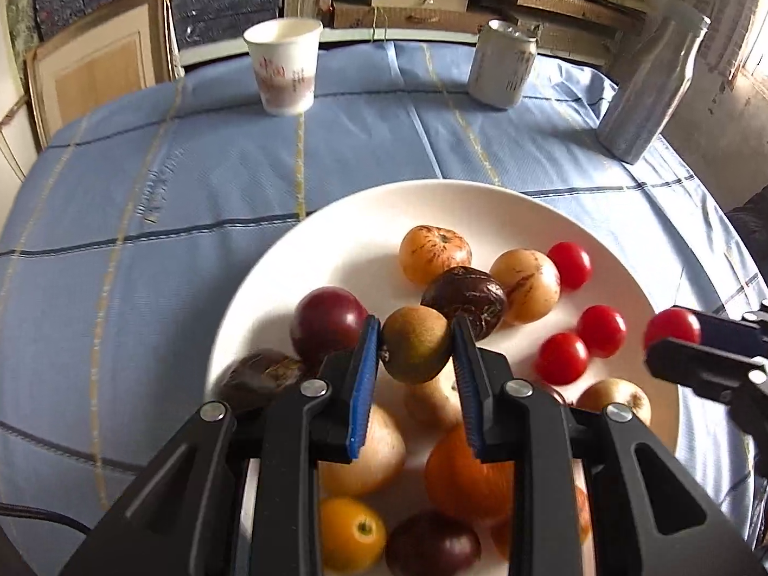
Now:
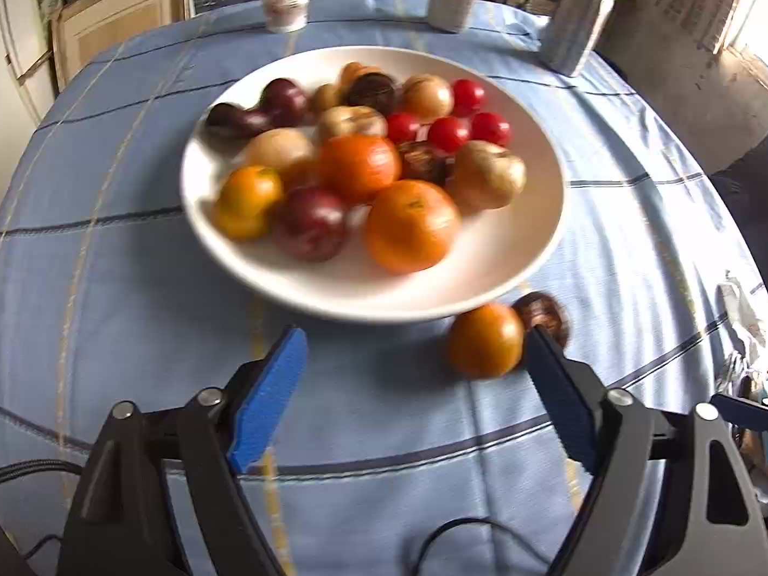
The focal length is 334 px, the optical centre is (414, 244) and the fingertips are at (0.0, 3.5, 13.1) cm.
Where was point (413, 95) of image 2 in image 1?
[518, 297]
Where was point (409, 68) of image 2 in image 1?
[486, 213]
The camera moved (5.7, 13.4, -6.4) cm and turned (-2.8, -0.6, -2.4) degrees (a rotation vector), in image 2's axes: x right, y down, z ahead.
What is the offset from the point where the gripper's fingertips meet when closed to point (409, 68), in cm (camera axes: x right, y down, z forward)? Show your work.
In image 1: (486, 213)
Lens distortion: too large to triangulate
Depth by eye ≈ 27.6 cm
Right of the camera ≈ -0.5 cm
Down from the camera ≈ -16.2 cm
Offset = (right, down, depth) - fingertips = (-0.5, -16.2, 27.6) - (0.0, 3.5, 13.1) = (-0.5, -19.7, 14.5) cm
Between the fingers? no
